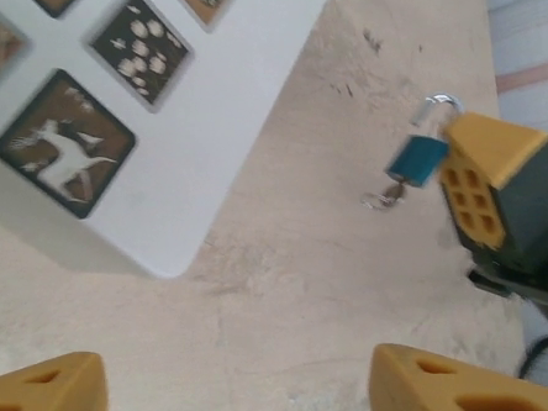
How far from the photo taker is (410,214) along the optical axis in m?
0.493

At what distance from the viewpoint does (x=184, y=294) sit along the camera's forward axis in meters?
0.288

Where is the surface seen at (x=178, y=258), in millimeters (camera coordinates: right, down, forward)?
(-38, 21, 188)

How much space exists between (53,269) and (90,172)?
3.68 inches

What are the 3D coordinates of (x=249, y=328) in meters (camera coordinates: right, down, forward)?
(-0.017, 0.082, 0.324)

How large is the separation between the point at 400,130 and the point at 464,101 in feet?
0.581

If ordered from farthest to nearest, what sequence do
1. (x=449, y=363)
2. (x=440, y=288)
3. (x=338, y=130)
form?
(x=440, y=288) → (x=338, y=130) → (x=449, y=363)

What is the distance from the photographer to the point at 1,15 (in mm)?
145

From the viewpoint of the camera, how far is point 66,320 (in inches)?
9.22

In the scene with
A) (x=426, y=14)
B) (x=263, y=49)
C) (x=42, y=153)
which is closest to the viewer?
(x=42, y=153)

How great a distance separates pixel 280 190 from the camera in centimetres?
35.9

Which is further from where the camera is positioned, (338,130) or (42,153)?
(338,130)

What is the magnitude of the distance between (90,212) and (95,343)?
111 millimetres

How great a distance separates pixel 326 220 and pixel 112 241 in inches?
9.77

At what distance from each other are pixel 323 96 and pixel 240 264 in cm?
17.0

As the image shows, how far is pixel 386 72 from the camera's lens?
0.490m

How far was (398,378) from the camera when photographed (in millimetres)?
82

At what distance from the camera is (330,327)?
15.12 inches

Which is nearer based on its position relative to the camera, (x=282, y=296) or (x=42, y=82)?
(x=42, y=82)

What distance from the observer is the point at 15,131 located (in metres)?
0.146

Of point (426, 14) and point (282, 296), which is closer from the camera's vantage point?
point (282, 296)

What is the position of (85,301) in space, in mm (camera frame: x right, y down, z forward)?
(-98, 50, 243)

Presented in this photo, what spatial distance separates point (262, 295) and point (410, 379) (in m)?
0.261
